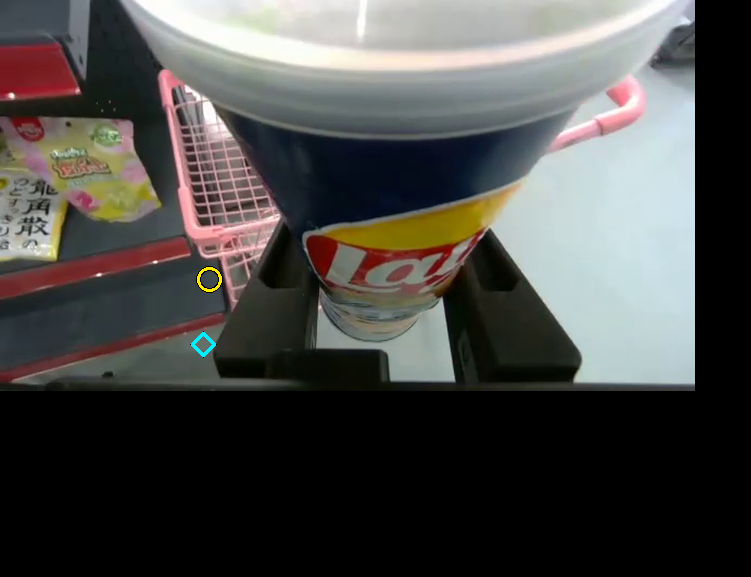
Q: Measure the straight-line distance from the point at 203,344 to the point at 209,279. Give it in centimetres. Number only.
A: 18.4
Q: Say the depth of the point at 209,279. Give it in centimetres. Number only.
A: 99.8
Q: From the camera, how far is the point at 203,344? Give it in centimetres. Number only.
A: 99.9
